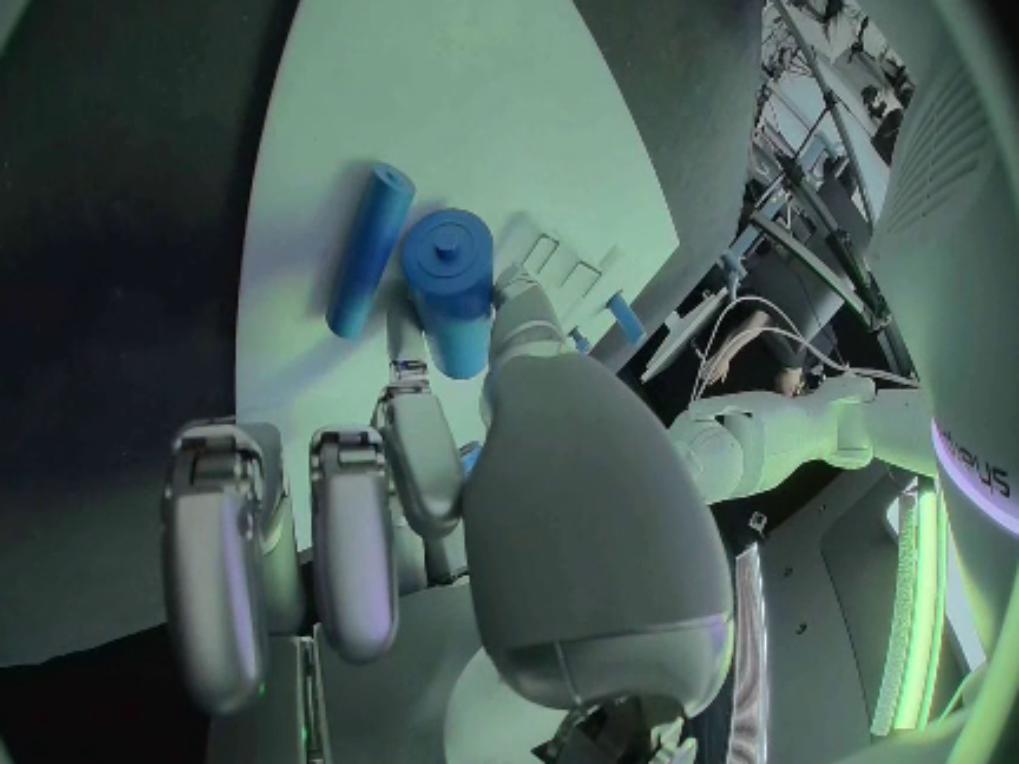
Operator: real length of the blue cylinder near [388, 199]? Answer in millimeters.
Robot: That's around 51 millimeters.
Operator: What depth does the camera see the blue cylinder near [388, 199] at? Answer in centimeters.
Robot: It's about 8.6 centimeters away.
